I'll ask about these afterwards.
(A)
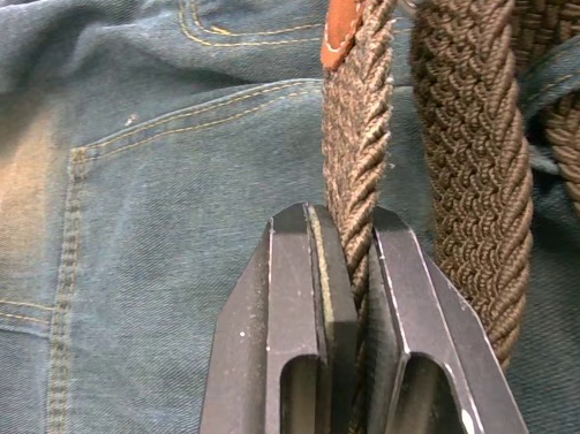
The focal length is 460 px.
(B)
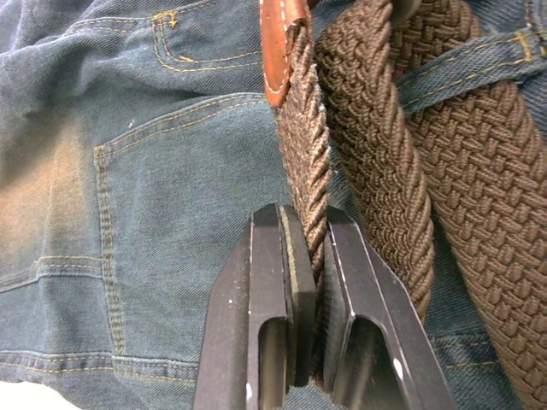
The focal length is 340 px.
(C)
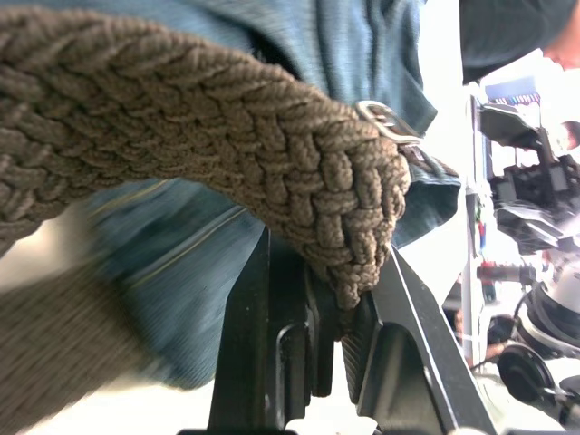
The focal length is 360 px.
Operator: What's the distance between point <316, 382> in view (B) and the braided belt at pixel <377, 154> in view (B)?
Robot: ~58 millimeters.
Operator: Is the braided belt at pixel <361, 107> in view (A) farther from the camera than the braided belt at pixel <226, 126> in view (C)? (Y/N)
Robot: Y.
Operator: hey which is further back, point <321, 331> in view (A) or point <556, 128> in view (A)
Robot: Point <556, 128> in view (A).
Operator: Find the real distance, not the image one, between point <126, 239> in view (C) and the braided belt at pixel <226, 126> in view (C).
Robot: ~63 millimeters.
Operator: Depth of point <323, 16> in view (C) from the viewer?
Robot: ~210 millimeters.
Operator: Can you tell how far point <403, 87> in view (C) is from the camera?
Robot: ~332 millimeters.
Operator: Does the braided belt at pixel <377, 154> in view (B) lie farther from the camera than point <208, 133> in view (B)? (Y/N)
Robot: N.
